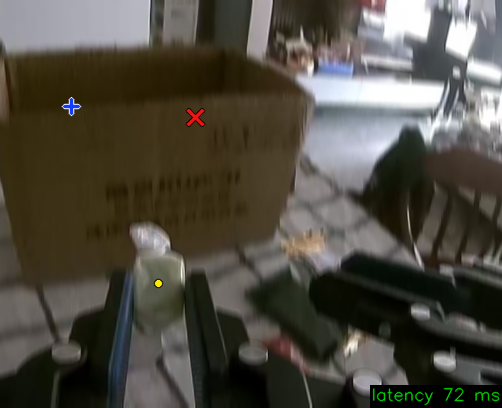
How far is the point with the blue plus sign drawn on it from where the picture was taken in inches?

about 12.3 inches

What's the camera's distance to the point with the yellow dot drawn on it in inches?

about 4.6 inches

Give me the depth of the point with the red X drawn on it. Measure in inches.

about 9.0 inches

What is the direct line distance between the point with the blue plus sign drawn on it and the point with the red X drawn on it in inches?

about 6.2 inches

